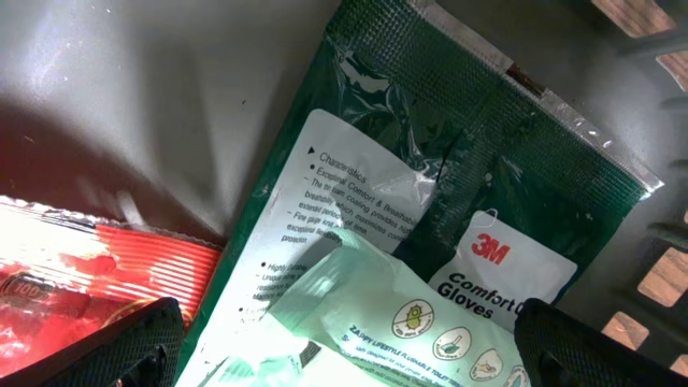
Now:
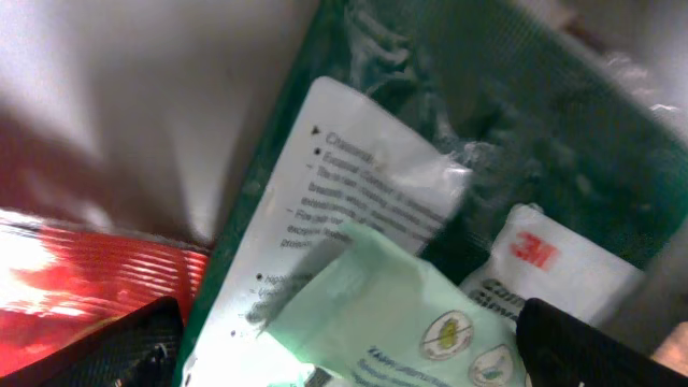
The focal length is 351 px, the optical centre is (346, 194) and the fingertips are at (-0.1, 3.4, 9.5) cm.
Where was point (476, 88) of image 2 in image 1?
[440, 117]
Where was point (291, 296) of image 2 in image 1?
[289, 284]
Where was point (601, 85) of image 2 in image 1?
[539, 115]
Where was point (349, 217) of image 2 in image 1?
[338, 219]
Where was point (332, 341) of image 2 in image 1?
[321, 321]
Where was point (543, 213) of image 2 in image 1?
[498, 218]
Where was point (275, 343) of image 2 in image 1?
[275, 322]
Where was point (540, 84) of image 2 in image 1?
[490, 114]
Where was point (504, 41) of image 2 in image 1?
[461, 80]
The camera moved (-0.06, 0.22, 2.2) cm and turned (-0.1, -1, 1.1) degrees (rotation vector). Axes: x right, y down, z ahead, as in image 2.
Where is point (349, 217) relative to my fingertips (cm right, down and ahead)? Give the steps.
Same point in image 1: (338, 219)
Lens distortion: small
Without the rotation = (338, 219) rotated by (0.1, 1, -1.1) degrees = (345, 218)
Shift in x = 345 - 349 = -4 px, too small to triangulate
Estimated depth ≈ 8.3 cm
Right of the camera = (x - centre x) × depth / focal length = (349 - 346) × 8.3 / 351 = 0.1 cm
Down from the camera = (y - centre y) × depth / focal length = (217 - 194) × 8.3 / 351 = 0.5 cm
Offset = (right, down, depth) - fingertips = (0.1, 0.5, 8.3) - (-0.1, 3.4, 9.5) = (0.2, -2.9, -1.2) cm
Between the fingers? no
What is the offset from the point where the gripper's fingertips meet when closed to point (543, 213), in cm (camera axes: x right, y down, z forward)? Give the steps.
Same point in image 1: (498, 218)
Lens distortion: small
Without the rotation = (498, 218) rotated by (0.1, 1, -1.1) degrees = (506, 215)
Shift in x = 506 - 543 = -37 px
Pixels from centre = 506 - 346 = 160 px
Depth = (focal length × move right - pixels from centre × move ahead) / shift = (351 × (-0.06) - 160 × 2.2) / (-37) = (-21.06 - 352) / (-37) = -373.06 / (-37) = 10.1 cm
Right of the camera = (x - centre x) × depth / focal length = (543 - 346) × 10.1 / 351 = 5.7 cm
Down from the camera = (y - centre y) × depth / focal length = (213 - 194) × 10.1 / 351 = 0.5 cm
Offset = (right, down, depth) - fingertips = (5.7, 0.5, 10.1) - (-0.1, 3.4, 9.5) = (5.8, -2.9, 0.6) cm
Between the fingers? no
